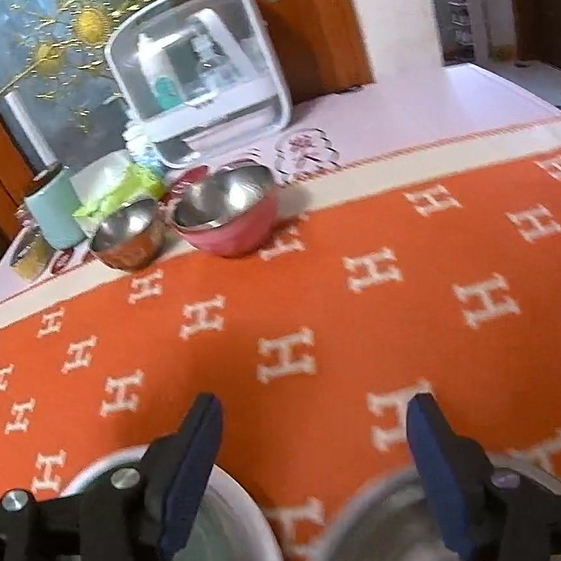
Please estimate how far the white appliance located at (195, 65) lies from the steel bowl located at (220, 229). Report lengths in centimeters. 38.9 cm.
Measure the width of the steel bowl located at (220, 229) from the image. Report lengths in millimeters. 109 mm.
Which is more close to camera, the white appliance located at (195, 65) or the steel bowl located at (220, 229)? The steel bowl.
